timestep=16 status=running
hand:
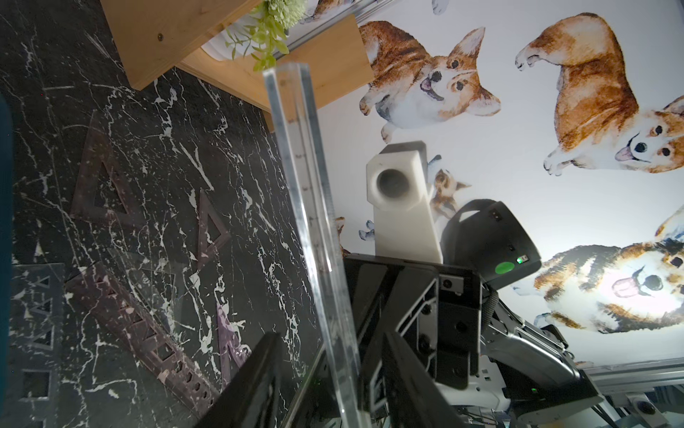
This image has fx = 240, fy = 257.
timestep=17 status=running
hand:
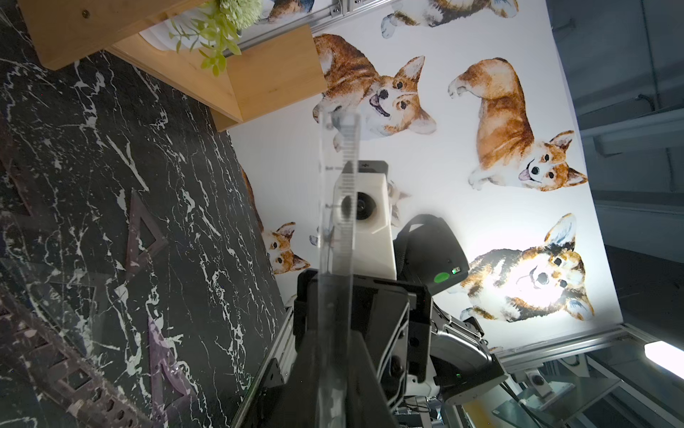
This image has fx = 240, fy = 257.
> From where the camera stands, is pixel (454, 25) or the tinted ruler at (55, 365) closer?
The tinted ruler at (55, 365)
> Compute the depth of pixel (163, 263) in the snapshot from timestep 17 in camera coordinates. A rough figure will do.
About 34 cm
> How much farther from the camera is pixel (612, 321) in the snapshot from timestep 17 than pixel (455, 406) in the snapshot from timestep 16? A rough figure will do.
36 cm
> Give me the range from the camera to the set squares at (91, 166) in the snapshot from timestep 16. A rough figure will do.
About 24 cm
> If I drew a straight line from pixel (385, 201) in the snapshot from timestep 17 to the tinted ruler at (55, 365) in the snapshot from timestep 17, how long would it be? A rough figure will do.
About 31 cm
